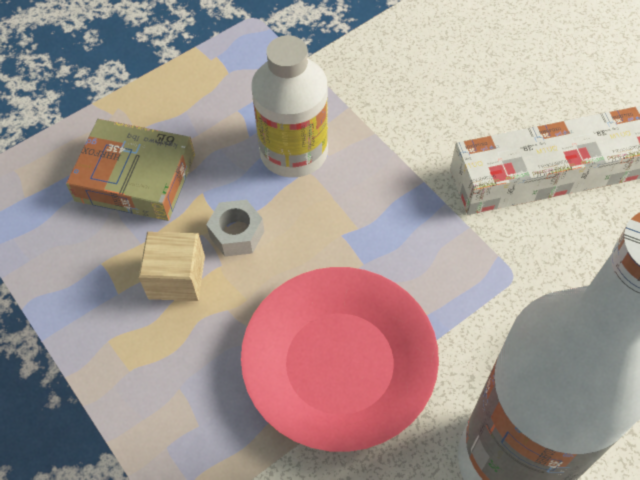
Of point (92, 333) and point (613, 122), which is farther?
point (613, 122)

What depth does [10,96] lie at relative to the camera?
6.008 feet

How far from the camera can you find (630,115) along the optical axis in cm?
66.8

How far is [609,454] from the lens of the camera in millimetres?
568

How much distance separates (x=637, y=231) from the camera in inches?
12.20

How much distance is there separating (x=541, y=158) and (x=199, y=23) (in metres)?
1.44

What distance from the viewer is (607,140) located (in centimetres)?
65.6

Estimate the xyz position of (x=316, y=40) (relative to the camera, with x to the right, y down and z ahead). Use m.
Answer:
(-0.008, -0.464, 1.903)

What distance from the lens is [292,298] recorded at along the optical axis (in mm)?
615

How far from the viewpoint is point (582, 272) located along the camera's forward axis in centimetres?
64.0

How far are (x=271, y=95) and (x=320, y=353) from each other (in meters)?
0.20

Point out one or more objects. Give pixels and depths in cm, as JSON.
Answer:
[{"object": "bottle", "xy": [290, 109], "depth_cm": 61.5}, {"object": "nut", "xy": [232, 215], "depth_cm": 65.9}]

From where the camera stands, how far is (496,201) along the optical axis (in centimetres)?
65.8

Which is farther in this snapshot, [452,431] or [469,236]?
[469,236]

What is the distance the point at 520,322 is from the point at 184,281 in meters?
0.28

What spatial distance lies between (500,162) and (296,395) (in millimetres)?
242

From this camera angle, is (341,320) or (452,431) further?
(341,320)

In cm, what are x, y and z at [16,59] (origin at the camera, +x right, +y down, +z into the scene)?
(-69.9, -41.6, 188.7)
